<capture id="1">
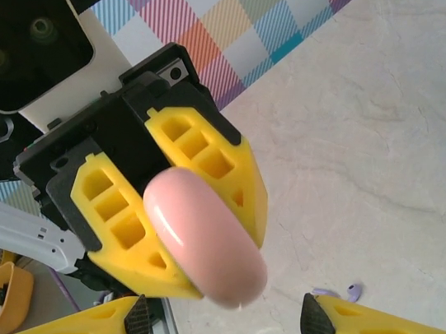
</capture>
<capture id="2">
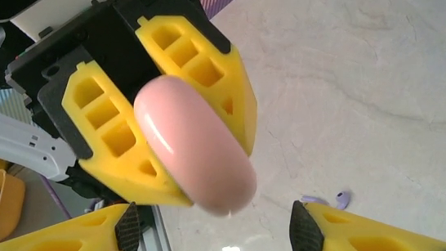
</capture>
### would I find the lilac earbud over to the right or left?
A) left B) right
B

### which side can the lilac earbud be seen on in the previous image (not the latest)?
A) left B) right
B

